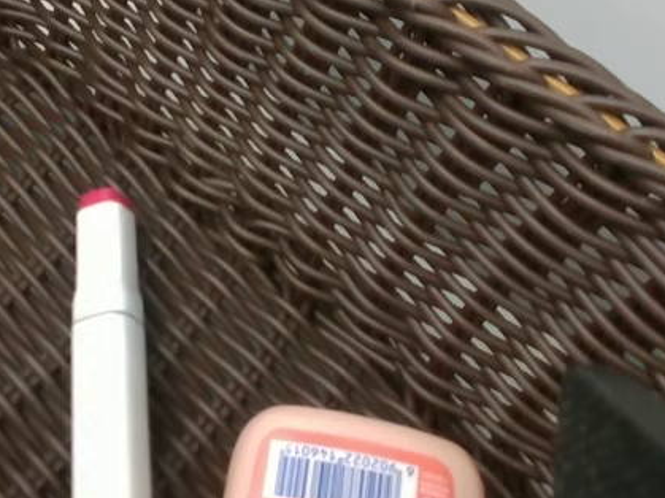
- fingers to the marker how far
No need to be exact.
- 0.11 m
